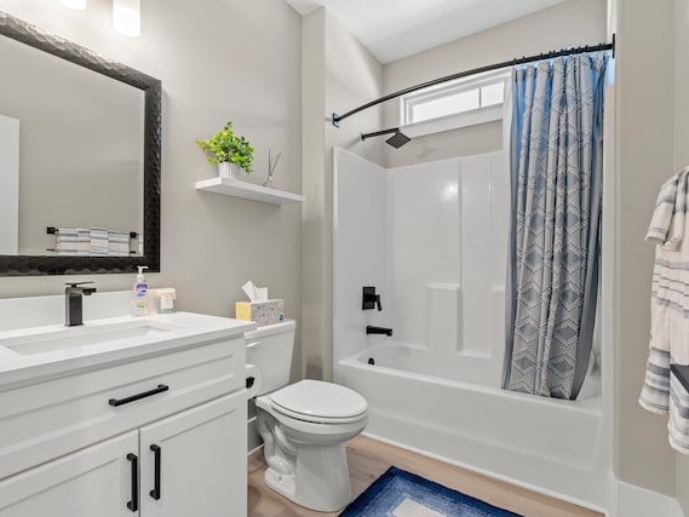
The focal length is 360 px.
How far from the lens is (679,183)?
944 millimetres

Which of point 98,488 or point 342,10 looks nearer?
point 98,488

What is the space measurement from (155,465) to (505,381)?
5.62 feet

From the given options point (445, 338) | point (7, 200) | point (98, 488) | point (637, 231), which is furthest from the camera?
point (445, 338)

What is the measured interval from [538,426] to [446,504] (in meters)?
0.57

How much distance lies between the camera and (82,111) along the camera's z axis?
1364mm

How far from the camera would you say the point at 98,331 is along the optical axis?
123cm

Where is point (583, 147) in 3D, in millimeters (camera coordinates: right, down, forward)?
(1220, -570, 1852)

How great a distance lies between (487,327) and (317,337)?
1218 mm

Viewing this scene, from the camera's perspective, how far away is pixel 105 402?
91 centimetres

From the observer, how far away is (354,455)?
2.02m

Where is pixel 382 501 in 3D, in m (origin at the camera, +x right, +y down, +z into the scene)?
(0.17, 1.11, 1.65)

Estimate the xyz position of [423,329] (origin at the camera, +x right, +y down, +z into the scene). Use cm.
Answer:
(61, 56, 280)

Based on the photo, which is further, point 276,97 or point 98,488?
point 276,97

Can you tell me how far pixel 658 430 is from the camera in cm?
138

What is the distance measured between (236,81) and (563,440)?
244 centimetres

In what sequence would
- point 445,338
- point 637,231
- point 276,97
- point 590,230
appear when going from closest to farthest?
1. point 637,231
2. point 590,230
3. point 276,97
4. point 445,338

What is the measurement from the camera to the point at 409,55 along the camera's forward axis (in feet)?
9.70

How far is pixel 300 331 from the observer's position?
2378 mm

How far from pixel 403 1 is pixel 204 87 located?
1454mm

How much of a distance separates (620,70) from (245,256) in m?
1.90

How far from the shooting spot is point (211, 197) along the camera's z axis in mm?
1812

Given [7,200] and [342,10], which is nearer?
[7,200]
